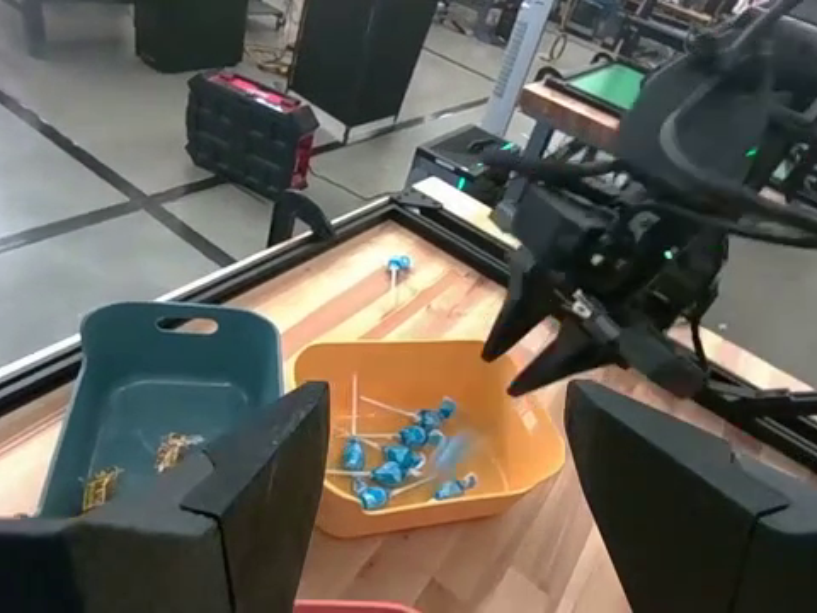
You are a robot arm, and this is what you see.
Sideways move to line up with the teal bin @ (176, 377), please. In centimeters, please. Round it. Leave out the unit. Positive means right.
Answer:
-21
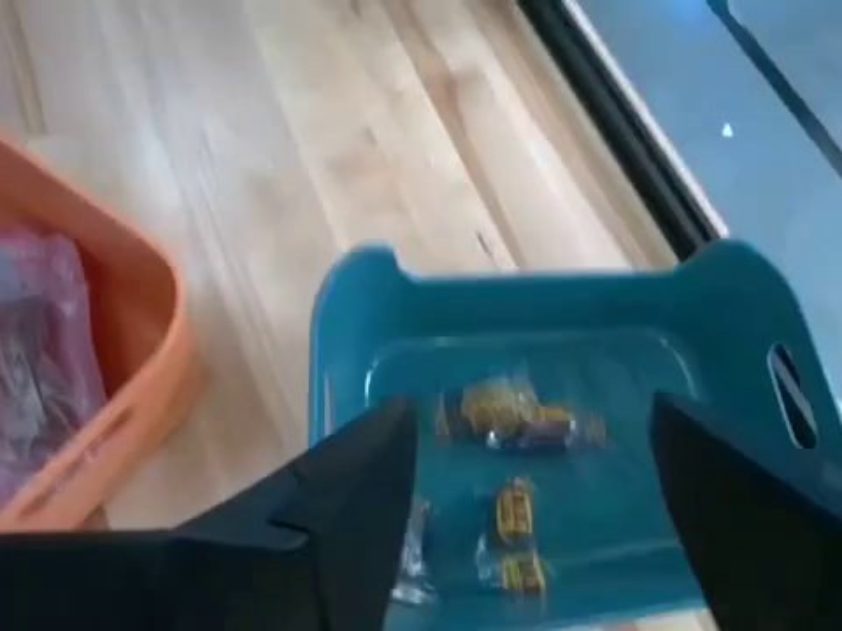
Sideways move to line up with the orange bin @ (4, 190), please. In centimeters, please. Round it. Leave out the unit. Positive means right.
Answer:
-23
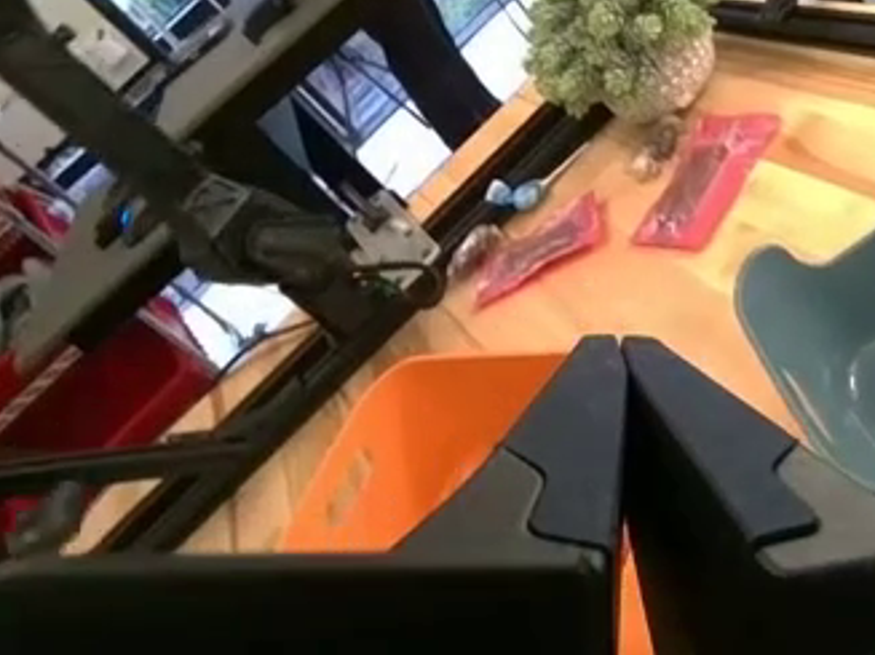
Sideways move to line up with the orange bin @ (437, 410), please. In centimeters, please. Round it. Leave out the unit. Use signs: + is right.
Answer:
-7
